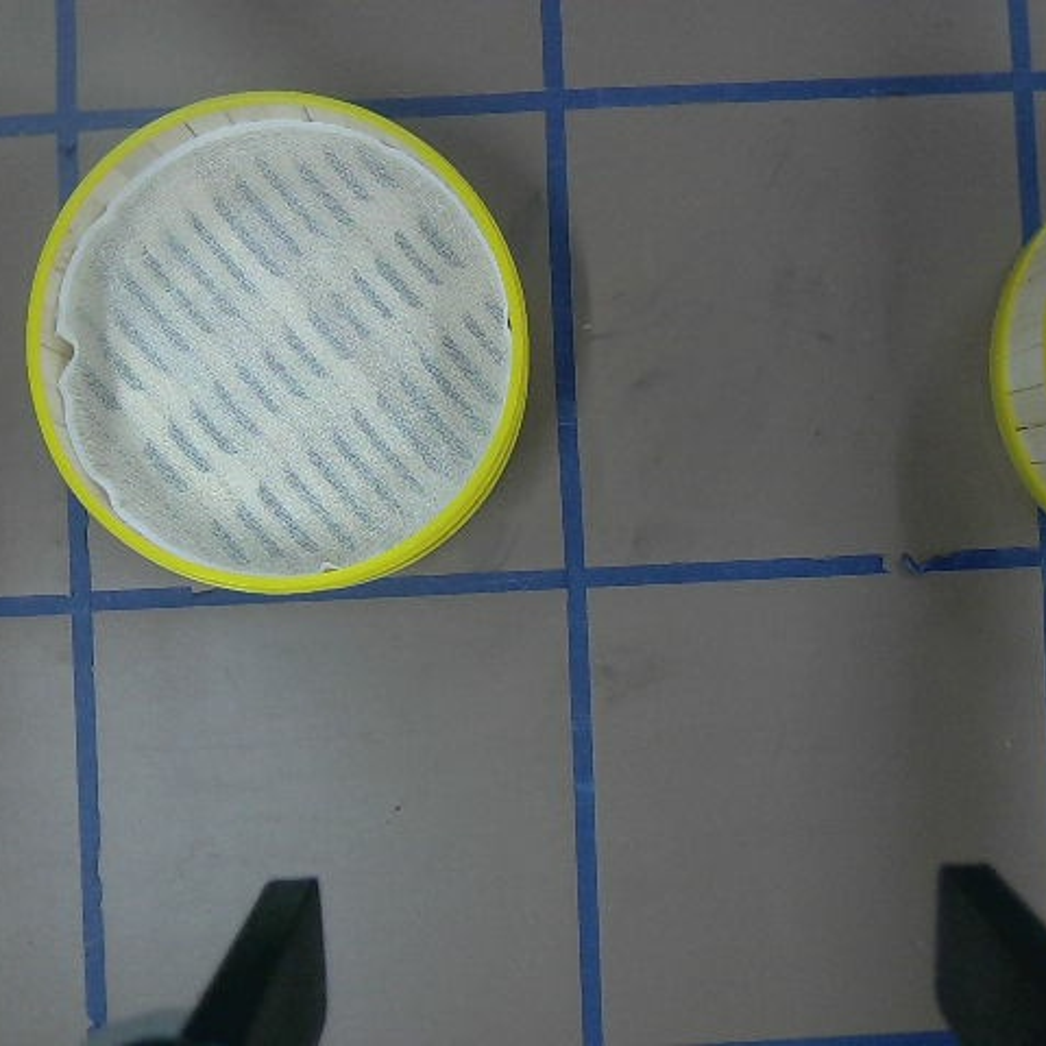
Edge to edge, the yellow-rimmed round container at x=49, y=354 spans 9 inches.
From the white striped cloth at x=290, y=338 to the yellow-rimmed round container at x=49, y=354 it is 4 inches.
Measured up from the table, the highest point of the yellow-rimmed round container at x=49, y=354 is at 2 inches.
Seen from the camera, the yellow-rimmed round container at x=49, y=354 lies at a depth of 18 inches.
